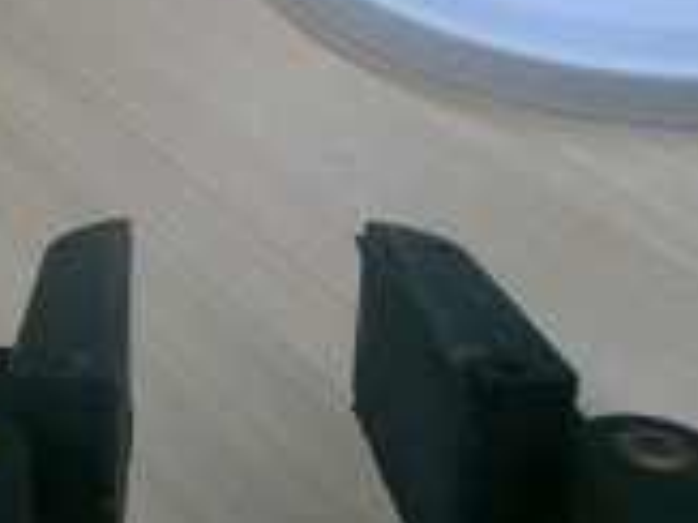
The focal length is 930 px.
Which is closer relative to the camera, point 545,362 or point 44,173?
point 545,362

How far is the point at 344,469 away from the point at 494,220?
5.0 centimetres

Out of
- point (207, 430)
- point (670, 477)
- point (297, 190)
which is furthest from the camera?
point (297, 190)

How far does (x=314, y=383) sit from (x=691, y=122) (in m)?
0.079

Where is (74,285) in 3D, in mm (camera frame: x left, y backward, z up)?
(26, -86, -2)

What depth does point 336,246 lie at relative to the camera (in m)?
0.163

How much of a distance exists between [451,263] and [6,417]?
4.4cm

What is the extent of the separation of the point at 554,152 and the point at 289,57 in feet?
0.171

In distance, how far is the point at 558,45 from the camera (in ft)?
0.549

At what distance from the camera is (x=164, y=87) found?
0.179m

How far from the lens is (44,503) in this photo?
0.072 metres

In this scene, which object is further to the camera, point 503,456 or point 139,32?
point 139,32

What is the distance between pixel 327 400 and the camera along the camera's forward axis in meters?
0.150

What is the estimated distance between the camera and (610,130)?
173mm

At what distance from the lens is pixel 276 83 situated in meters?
0.179

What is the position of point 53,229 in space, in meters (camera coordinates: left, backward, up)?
(0.054, -0.164, 0.006)

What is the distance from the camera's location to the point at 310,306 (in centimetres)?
15.8

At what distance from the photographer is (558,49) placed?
16.7 cm

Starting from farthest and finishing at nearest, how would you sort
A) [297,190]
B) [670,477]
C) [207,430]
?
[297,190] → [207,430] → [670,477]

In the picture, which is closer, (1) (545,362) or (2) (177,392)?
(1) (545,362)

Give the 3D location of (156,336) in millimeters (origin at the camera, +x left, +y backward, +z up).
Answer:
(33, -155, -13)

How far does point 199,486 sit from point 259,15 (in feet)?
0.313

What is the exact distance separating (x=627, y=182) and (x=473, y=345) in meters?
0.100
